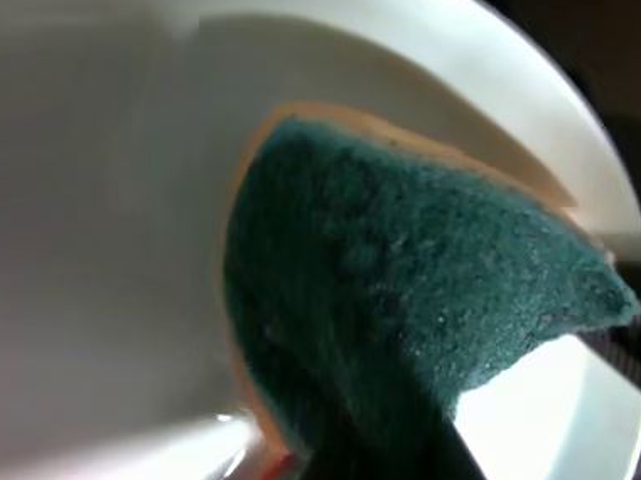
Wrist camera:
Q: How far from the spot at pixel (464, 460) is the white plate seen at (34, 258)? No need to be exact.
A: Approximately 64 millimeters.
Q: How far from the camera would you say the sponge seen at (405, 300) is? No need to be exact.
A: Somewhere near 77 millimeters.
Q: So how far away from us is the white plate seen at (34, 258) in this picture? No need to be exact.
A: Somewhere near 80 millimeters.
